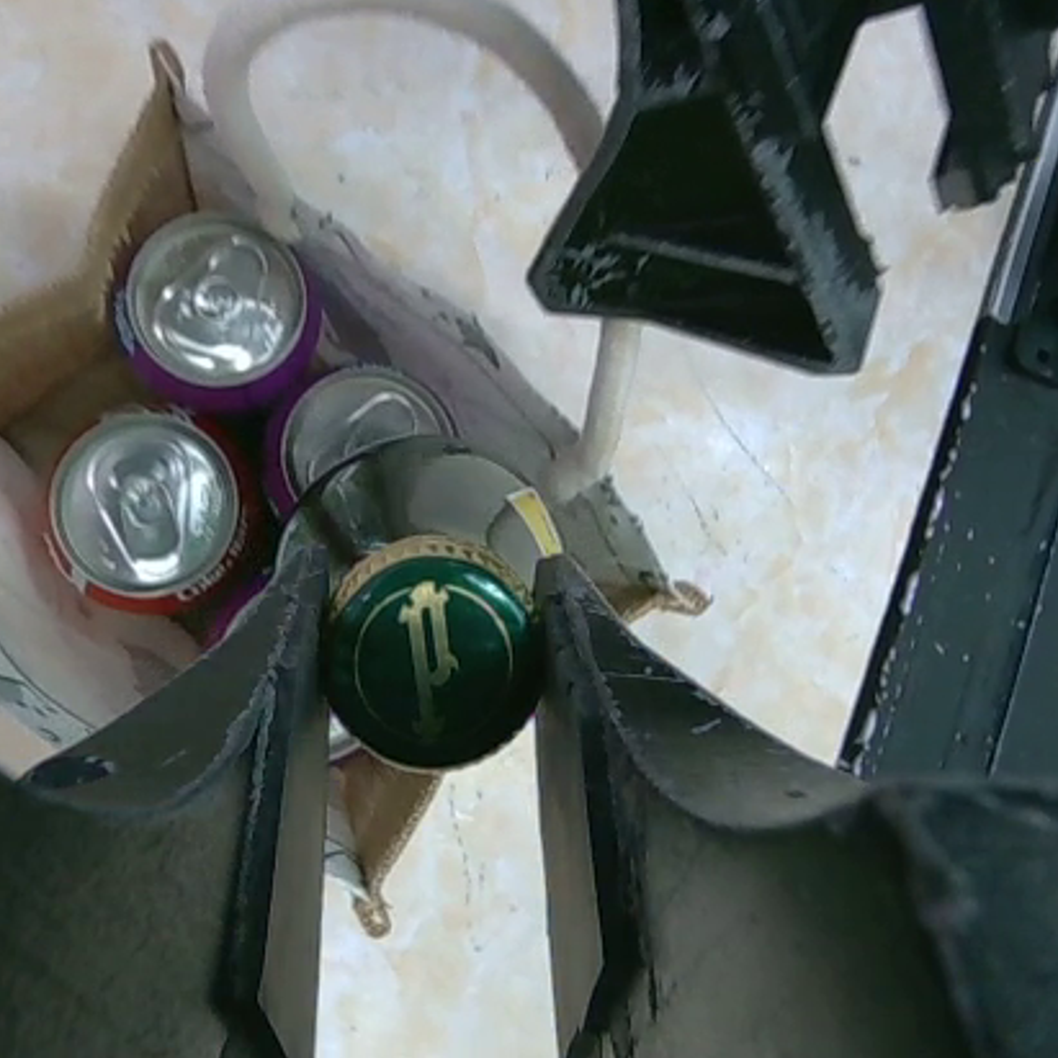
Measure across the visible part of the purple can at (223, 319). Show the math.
True size ≈ 6.1 cm
Opposite edges: (127, 271), (309, 362)
Size in the image = √((309 − 127)² + (362 − 271)²) = 203 px
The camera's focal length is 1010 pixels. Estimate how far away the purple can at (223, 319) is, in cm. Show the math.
Distance = focal length × true size / size in the image = 1010 × 6.1 / 203 = 30.3 cm
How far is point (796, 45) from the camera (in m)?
0.140
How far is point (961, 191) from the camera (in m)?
0.182
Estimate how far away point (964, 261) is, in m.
0.491
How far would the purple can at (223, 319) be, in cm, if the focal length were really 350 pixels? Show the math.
Distance = focal length × true size / size in the image = 350 × 6.1 / 203 = 10.5 cm
